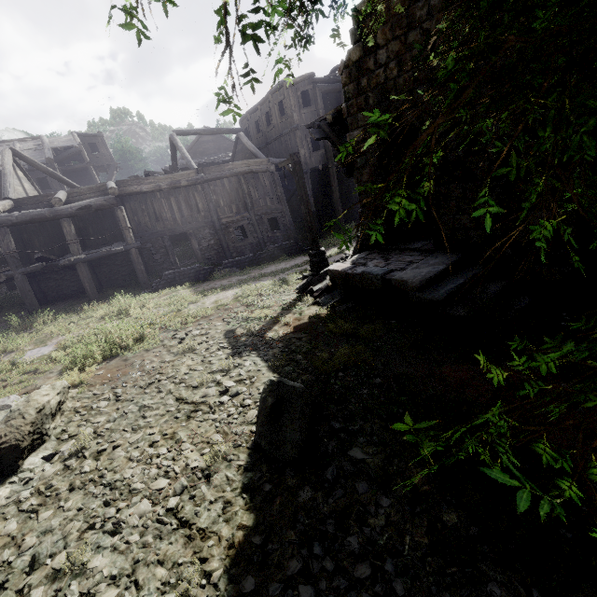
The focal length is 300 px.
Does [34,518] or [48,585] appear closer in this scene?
[48,585]

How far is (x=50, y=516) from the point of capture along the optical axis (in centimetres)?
389

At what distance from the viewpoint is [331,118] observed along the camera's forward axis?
10.5m

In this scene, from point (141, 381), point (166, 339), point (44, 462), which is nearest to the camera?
point (44, 462)

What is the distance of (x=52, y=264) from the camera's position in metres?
13.6

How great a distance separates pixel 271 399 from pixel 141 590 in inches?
91.5

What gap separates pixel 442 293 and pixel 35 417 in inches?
322

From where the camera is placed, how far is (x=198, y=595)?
9.57 feet

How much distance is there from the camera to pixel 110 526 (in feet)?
12.0

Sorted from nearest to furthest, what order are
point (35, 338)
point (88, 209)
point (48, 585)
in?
point (48, 585) < point (35, 338) < point (88, 209)

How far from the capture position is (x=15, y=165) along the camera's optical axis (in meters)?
17.8

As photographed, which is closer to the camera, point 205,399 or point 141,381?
point 205,399

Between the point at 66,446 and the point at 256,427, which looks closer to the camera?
the point at 256,427

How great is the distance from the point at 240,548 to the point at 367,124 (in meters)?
10.5

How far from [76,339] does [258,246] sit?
12.8m

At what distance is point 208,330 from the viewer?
8.90m

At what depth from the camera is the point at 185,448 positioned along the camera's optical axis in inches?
182

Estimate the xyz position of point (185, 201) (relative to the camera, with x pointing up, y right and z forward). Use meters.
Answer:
(5.73, -6.73, 17.72)

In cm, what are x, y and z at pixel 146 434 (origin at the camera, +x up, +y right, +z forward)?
(-230, -257, 505)

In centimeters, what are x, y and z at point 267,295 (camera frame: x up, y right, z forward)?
(12, -119, 1137)

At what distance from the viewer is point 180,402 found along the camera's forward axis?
575 cm

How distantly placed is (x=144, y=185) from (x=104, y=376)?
13113mm

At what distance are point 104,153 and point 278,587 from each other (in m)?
37.7
